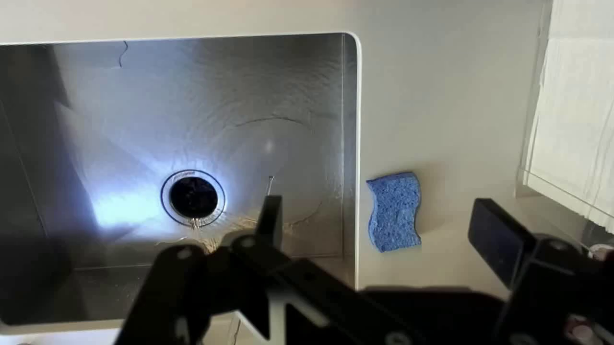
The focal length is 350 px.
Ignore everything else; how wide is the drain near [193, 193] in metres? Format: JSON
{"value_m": 0.116}

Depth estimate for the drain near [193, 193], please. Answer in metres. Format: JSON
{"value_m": 0.654}

